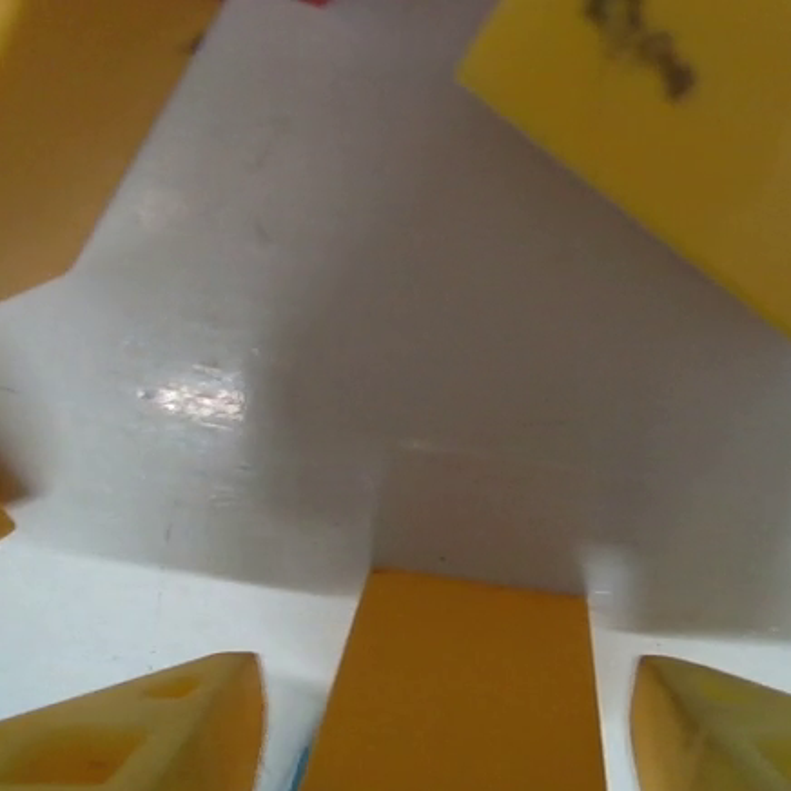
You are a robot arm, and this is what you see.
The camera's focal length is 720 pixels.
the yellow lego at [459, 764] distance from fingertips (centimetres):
1.9
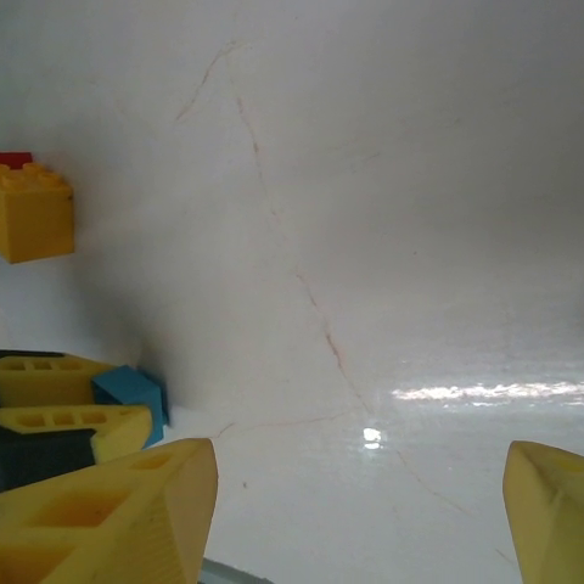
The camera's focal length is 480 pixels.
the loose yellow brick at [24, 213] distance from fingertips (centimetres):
22.8
